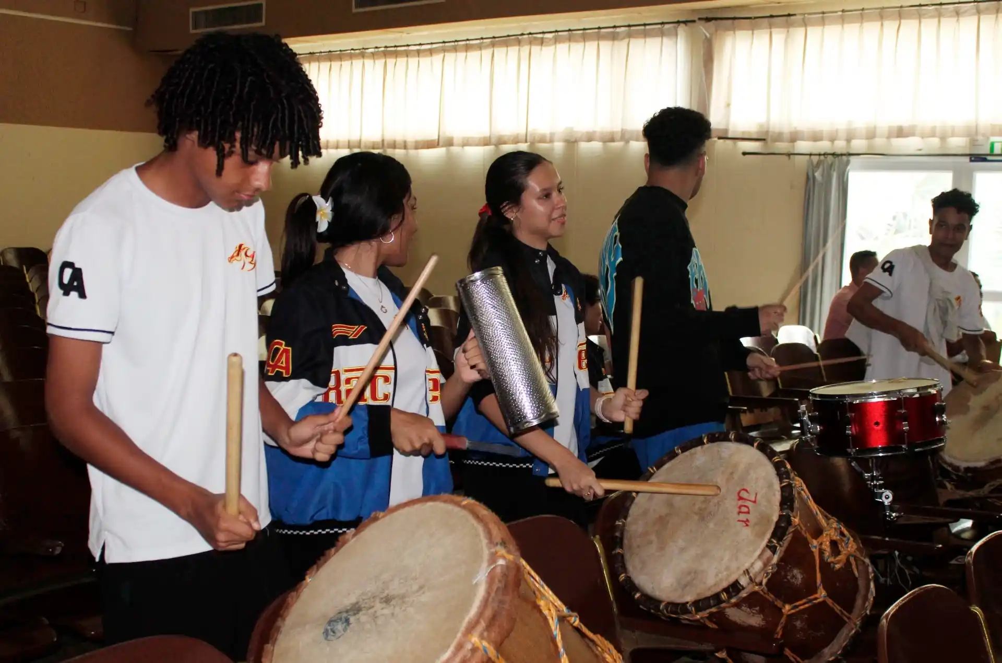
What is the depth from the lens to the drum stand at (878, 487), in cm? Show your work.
Edge pixels: (863, 458), (896, 520)
Real span parallel to the image plane ≈ 23.1 cm
Apparent span = √((896 − 863)² + (520 − 458)²) = 70 px
Focal length ≈ 950 px
Depth = focal length × real span / apparent span = 950 × 23.1 / 70 = 313.5 cm
